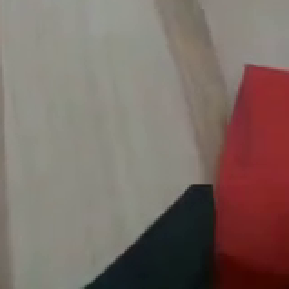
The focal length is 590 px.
Question: Quick one: depth of the small red rectangular block @ (x=271, y=189)? (in cm) Answer in JSON.
Answer: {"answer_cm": 10.7}

Question: Quick one: depth of the point at (x=124, y=273)? (in cm) Answer in JSON.
Answer: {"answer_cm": 7.2}

Question: Quick one: depth of the point at (x=122, y=117)? (in cm) Answer in JSON.
Answer: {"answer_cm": 12.3}

Question: Quick one: depth of the point at (x=95, y=184)? (in cm) Answer in JSON.
Answer: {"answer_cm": 11.5}

Question: Quick one: depth of the point at (x=209, y=11)? (in cm) Answer in JSON.
Answer: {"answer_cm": 13.8}

Question: Quick one: depth of the point at (x=77, y=146)? (in cm) Answer in JSON.
Answer: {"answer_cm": 11.9}

Question: Depth estimate for the point at (x=133, y=218), please. (in cm) Answer in JSON.
Answer: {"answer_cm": 11.2}

Question: Q: distance between the point at (x=122, y=117) and the small red rectangular block @ (x=271, y=189)? (in cm) Answer in JSON.
Answer: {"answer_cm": 3.5}

